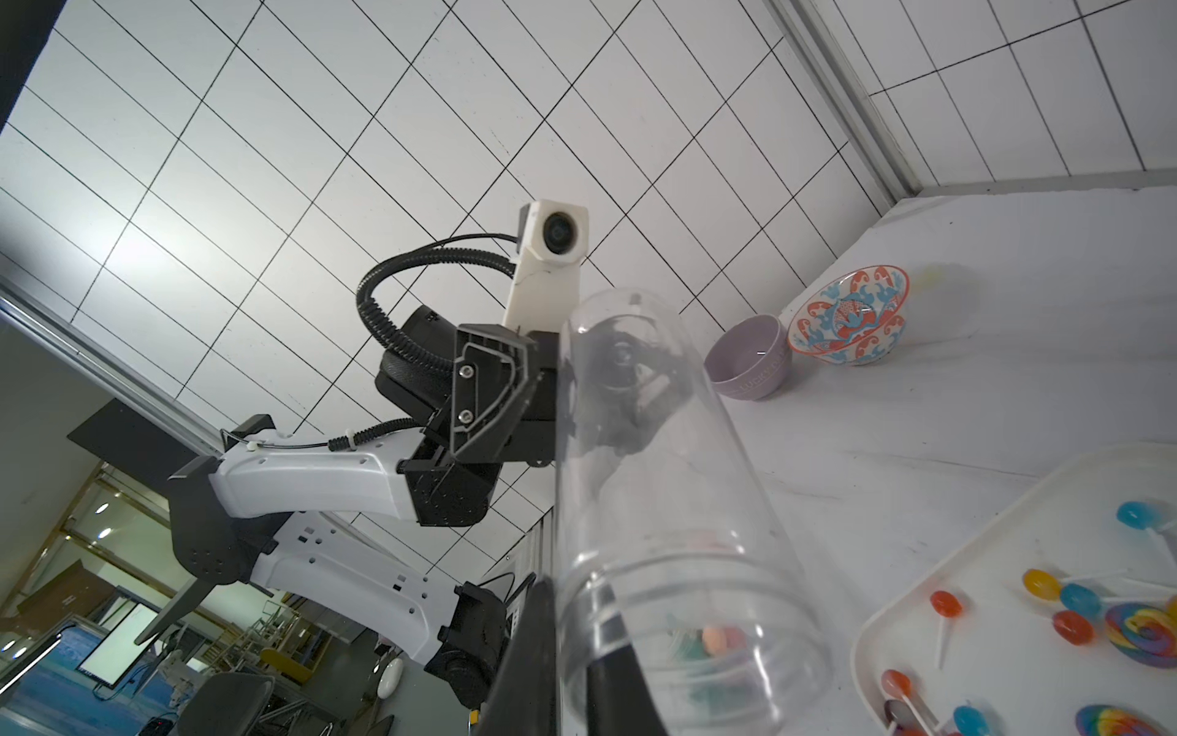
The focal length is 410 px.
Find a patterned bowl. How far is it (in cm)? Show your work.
Pixel: (856, 313)
Opposite edges: (800, 309), (904, 318)
Size in the image = sqrt((904 - 800)**2 + (318 - 309)**2) = 104 px
Physical size ~ 11.5 cm
Depth = focal length * physical size / size in the image = 410 * 11.5 / 104 = 45.3 cm
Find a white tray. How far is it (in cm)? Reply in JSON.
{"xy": [1024, 676], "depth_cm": 22.5}
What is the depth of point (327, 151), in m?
0.57
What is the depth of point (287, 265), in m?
0.61
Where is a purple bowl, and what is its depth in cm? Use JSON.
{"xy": [758, 379], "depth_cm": 49.4}
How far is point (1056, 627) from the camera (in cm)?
22.5
